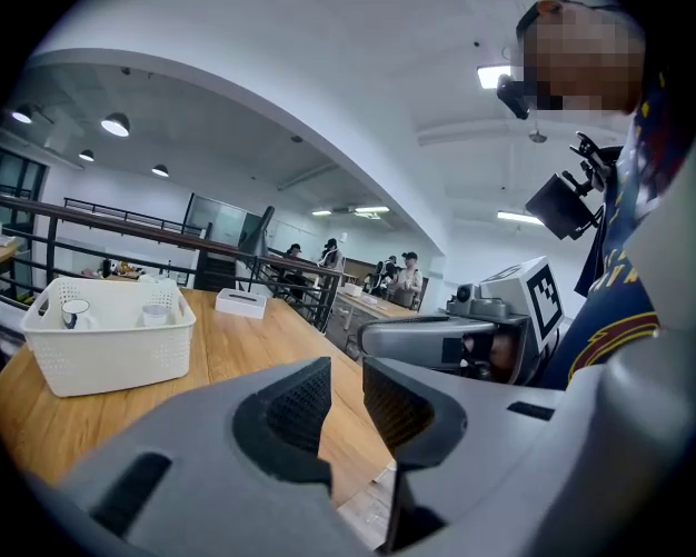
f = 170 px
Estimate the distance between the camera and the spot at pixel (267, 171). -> Approximately 4.38 metres.
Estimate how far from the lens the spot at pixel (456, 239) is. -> Approximately 3.92 metres.
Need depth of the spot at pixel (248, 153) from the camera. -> Approximately 3.45 metres.
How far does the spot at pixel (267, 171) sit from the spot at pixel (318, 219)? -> Approximately 2.62 metres.
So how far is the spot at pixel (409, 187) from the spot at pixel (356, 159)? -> Approximately 1.20 metres.
